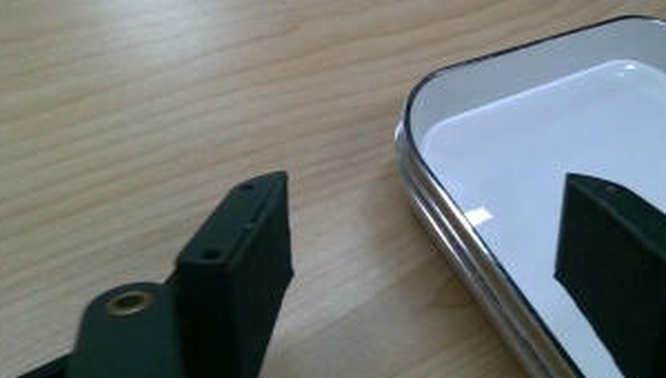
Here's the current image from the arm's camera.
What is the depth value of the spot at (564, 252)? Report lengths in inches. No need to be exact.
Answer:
4 inches
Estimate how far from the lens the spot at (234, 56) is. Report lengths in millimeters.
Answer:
194 millimeters
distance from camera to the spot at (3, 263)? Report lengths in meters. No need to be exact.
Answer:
0.14 meters
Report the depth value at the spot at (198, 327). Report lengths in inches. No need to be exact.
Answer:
3 inches
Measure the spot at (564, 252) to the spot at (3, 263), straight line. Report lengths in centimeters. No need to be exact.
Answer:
14 centimeters
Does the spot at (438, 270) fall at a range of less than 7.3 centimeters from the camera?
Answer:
Nope
